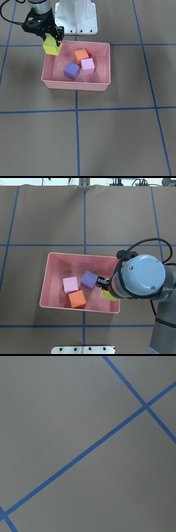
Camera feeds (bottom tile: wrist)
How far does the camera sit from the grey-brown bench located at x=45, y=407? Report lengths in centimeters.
40.3 cm

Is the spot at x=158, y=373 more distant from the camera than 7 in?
Yep

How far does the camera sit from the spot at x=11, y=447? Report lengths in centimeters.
39.2 cm

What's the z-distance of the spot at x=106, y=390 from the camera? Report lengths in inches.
16.0 in

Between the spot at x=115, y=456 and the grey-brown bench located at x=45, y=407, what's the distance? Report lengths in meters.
0.199 m

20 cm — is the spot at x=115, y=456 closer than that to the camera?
Nope

